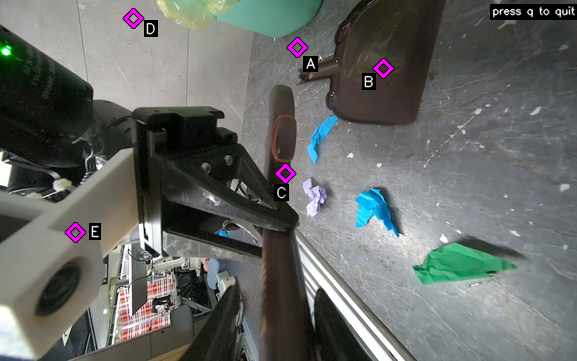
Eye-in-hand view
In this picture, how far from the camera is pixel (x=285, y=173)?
Looks like 146 mm.
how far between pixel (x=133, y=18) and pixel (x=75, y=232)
Around 707 mm, point to point.
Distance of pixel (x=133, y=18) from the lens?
I'd estimate 553 mm.
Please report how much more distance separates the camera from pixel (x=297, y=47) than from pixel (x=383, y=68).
The gap is 163 mm.
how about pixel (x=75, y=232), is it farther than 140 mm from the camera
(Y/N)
N
